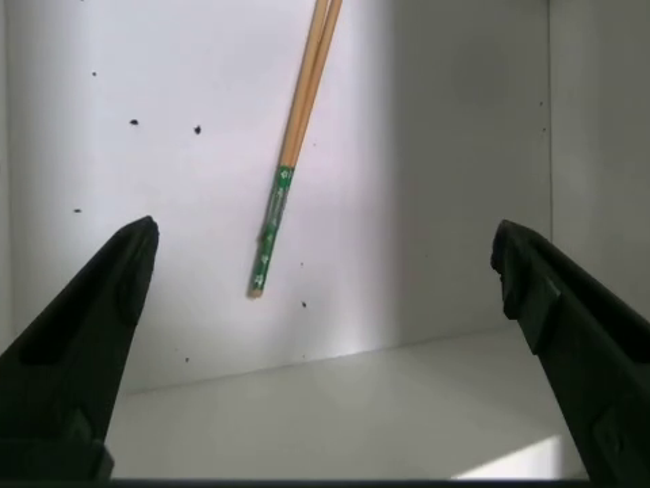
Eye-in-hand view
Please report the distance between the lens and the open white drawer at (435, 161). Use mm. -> 314
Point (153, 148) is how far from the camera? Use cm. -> 22.5
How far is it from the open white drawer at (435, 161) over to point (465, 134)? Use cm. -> 3.0
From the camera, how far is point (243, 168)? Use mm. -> 248
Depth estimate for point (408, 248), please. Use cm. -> 30.7
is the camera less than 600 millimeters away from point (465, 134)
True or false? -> True.
